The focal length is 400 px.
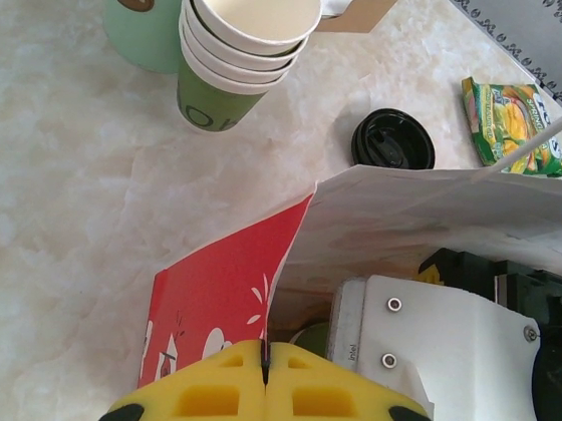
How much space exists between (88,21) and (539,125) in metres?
0.552

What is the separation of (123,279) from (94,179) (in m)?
0.089

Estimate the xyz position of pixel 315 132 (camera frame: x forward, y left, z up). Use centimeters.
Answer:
(43.1, -3.7, 8.4)

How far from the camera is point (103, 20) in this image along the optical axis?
36.6 centimetres

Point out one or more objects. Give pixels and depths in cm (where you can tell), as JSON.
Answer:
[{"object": "green cup", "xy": [312, 337]}, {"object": "loose black lid", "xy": [392, 139], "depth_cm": 44.8}]

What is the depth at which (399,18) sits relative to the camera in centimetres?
53.2

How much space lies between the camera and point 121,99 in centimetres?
35.8

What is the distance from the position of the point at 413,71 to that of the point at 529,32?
0.898 ft

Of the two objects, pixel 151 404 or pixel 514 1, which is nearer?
pixel 151 404

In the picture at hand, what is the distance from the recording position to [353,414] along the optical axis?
0.215 ft

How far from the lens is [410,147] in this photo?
0.451m

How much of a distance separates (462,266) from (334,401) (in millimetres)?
141

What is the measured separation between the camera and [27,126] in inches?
12.63

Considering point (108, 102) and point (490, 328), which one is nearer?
point (490, 328)

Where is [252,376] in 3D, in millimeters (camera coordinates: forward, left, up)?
(73, 5, -31)

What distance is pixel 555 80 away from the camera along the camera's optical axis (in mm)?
672

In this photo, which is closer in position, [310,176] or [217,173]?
[217,173]

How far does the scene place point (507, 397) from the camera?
14.0 centimetres
